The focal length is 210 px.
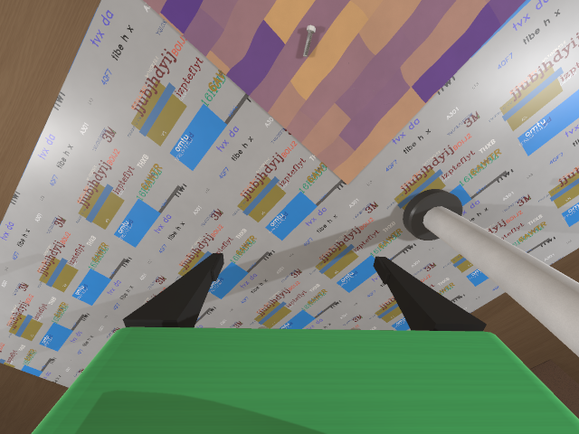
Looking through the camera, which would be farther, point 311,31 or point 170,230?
point 170,230

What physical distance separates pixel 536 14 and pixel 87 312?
886 millimetres

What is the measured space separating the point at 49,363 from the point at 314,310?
651 millimetres

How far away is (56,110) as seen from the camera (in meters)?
0.298

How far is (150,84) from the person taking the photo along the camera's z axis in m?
0.288

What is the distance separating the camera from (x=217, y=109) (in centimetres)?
30.3

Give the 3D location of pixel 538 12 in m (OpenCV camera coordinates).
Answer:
(0.314, -0.258, 0.268)

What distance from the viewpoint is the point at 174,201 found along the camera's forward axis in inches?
14.01

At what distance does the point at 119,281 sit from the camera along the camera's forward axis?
42.0 cm

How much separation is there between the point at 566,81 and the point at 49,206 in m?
0.810

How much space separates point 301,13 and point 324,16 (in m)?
0.028

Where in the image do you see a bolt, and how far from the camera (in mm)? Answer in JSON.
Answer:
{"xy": [308, 39], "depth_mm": 266}

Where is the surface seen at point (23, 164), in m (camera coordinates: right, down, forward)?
(-1.166, -0.232, 0.937)

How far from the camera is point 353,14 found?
0.263 metres

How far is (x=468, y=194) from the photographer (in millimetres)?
366

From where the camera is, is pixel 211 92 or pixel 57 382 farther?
pixel 57 382

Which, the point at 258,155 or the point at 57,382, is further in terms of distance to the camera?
the point at 57,382

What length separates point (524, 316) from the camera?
4.639 ft
